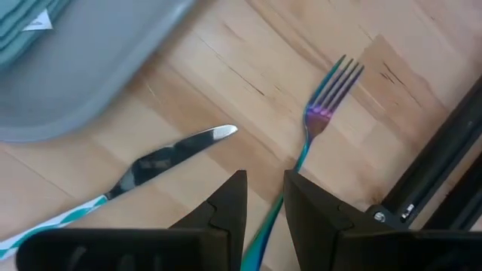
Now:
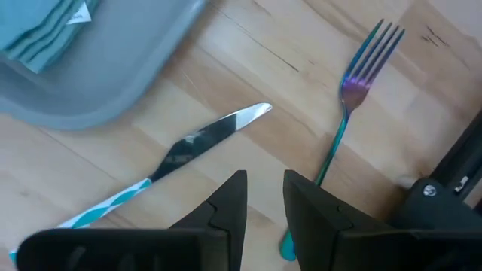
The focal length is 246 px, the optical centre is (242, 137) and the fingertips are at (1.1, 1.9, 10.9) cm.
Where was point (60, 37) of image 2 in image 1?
[16, 42]
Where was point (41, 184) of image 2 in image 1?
out of view
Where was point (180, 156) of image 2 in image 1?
[143, 172]
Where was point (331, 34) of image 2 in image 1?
[298, 63]
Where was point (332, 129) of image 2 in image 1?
[294, 154]
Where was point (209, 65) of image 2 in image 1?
[178, 84]
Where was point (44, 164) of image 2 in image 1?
out of view
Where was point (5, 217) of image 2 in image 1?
out of view
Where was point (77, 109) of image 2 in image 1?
[31, 121]
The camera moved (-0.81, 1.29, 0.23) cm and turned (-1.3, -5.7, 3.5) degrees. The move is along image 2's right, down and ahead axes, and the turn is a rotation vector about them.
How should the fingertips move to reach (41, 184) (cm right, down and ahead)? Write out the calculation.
Match in image 1: out of view, so can't triangulate
Depth: about 18.9 cm
Right of the camera: about -15.7 cm
Down from the camera: about 3.7 cm
From the fingertips = (right, down, depth) - fingertips = (-15.7, 3.7, 18.9) - (1.1, 1.9, 10.9) = (-16.8, 1.8, 8.0) cm
Between the fingers? no
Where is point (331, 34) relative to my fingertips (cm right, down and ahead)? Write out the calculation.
Match in image 1: (298, 63)
Lens distortion: small, but the point shifts too little to triangulate reliably
Depth: about 19.5 cm
Right of the camera = (x - centre x) * depth / focal length = (331 - 242) * 19.5 / 246 = 7.1 cm
Down from the camera = (y - centre y) * depth / focal length = (34 - 137) * 19.5 / 246 = -8.2 cm
From the fingertips = (right, down, depth) - fingertips = (7.1, -8.2, 19.5) - (1.1, 1.9, 10.9) = (6.0, -10.1, 8.6) cm
Between the fingers? no
